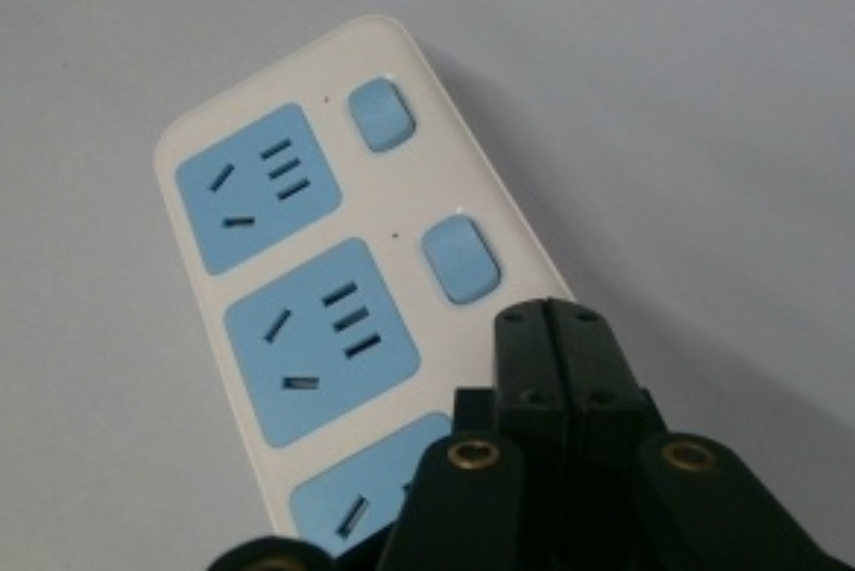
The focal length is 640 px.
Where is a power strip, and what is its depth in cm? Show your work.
Position in the image: (361, 247)
Edge pixels: (217, 362), (503, 185)
Size in pixels = sqrt((503 - 217)^2 + (362 - 185)^2) = 336 px
Actual size ≈ 6.9 cm
Distance = focal length * actual size / size in pixels = 640 * 6.9 / 336 = 13.1 cm
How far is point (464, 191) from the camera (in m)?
0.132
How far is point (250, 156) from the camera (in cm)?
14.7
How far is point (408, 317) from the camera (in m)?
0.124
